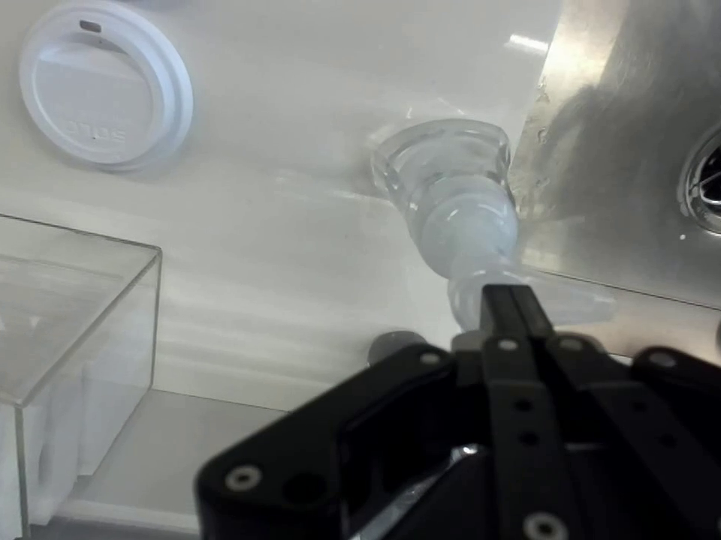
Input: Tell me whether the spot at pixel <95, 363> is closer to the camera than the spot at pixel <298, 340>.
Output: yes
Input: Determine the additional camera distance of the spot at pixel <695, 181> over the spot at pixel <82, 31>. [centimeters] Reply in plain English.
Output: It's 22.1 cm deeper.
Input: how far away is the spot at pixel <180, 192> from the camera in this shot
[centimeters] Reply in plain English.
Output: Maybe 35.2 cm.
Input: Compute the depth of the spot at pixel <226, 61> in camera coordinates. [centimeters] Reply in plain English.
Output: Roughly 31.7 cm.
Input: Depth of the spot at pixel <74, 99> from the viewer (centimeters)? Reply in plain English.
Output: Its depth is about 31.3 cm.
